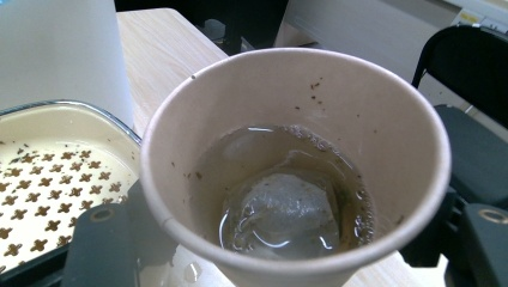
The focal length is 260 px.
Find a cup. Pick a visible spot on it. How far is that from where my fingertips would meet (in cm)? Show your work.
Where the fingertips would meet: pixel (274, 158), depth ≈ 11.2 cm
Cup: pixel (324, 91), depth ≈ 11.2 cm
Forward = object depth - fingertip depth = 11.2 - 11.2 = 0.0 cm
Right of the fingertips ≈ 2.1 cm
Down from the fingertips ≈ -2.9 cm
Total distance = √(forward² + right² + down²) = √(0.0² + 2.1² + (-2.9)²) = 3.6 cm
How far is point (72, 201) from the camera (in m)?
0.158
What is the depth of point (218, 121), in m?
0.115
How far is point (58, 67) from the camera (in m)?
0.204
